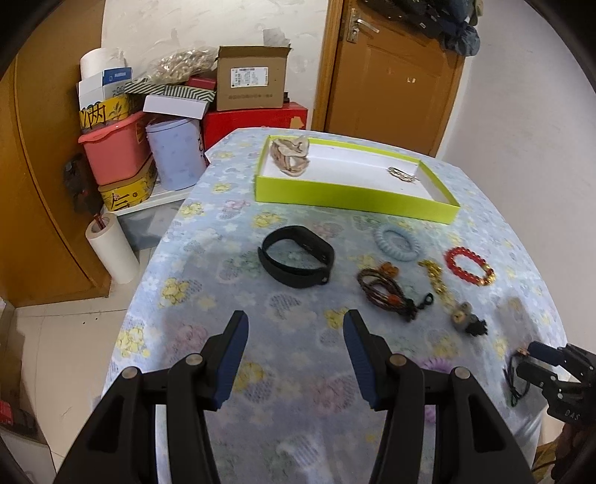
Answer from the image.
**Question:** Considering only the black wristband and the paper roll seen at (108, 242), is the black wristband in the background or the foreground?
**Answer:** the foreground

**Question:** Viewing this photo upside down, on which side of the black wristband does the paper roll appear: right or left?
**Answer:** right

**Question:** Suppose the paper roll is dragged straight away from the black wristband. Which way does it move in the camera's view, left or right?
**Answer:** left

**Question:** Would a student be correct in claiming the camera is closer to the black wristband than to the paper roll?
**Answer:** yes

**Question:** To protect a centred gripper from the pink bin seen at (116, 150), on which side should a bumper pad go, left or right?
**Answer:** left

